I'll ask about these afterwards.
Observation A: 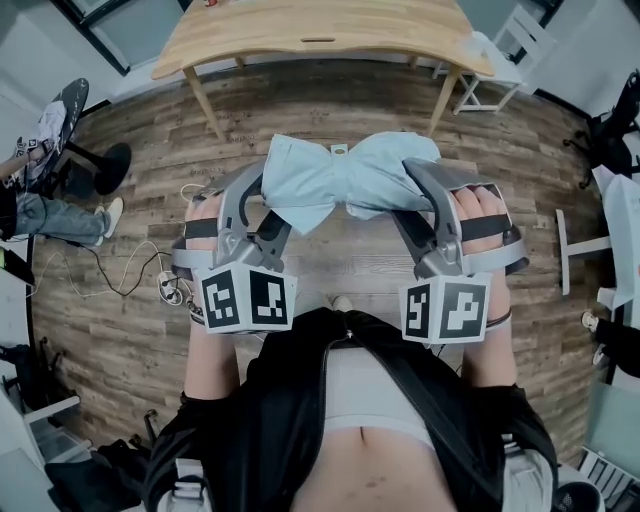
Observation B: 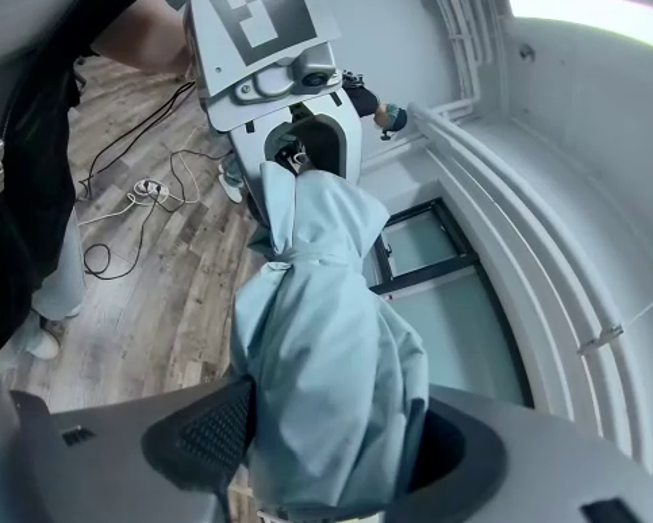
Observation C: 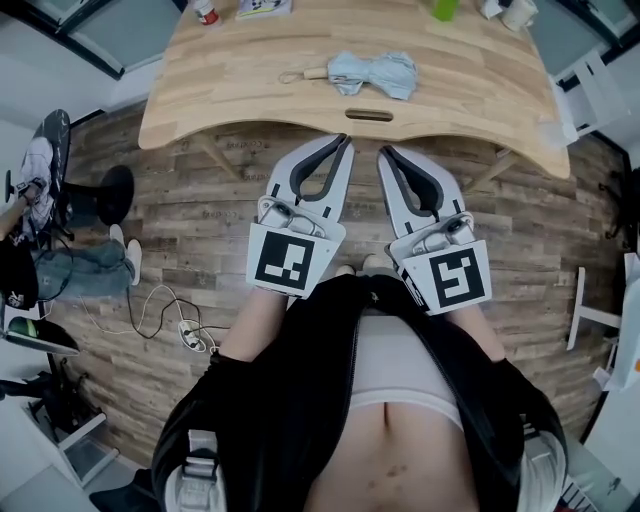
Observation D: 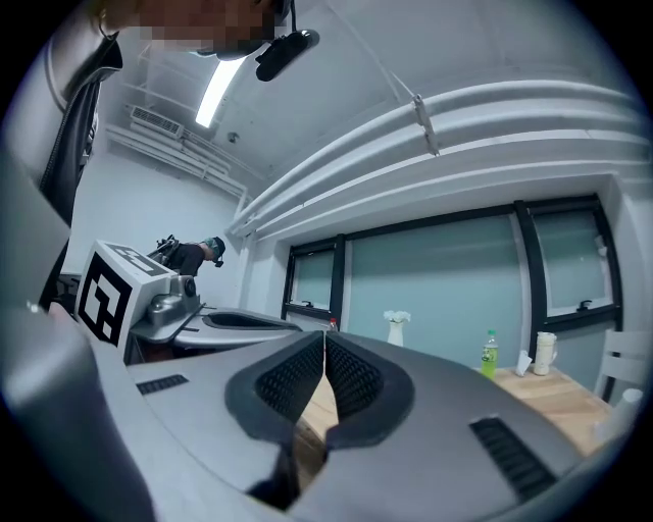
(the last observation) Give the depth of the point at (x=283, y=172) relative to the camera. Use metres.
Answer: 2.33 m
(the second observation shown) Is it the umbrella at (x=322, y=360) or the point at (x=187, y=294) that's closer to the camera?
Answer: the umbrella at (x=322, y=360)
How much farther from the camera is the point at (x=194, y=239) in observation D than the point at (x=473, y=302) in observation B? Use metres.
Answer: 0.34 m
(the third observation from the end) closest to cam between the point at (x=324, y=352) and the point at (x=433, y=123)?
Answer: the point at (x=324, y=352)
